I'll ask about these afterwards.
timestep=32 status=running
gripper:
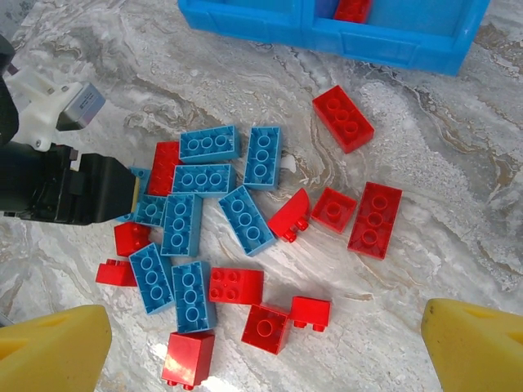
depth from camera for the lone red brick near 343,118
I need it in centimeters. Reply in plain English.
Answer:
Its depth is about 31.6 centimeters.
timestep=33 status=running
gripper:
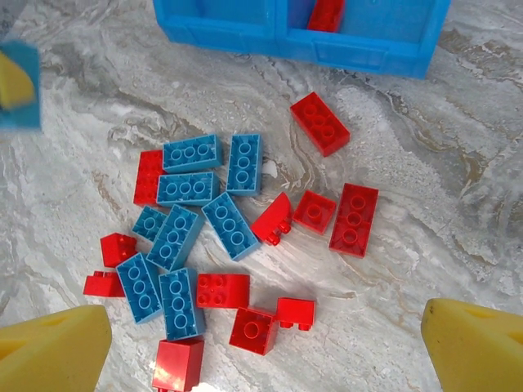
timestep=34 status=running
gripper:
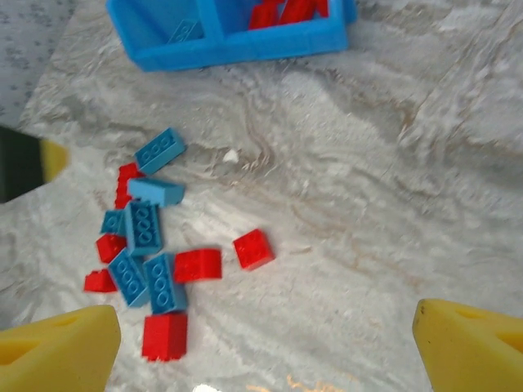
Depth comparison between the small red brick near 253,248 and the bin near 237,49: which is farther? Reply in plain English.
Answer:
The farther one is the bin.
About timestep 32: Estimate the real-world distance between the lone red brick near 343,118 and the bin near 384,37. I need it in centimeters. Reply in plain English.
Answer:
I get 8.0 centimeters.
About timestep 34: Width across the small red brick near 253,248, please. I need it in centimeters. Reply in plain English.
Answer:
Probably around 3.4 centimeters.
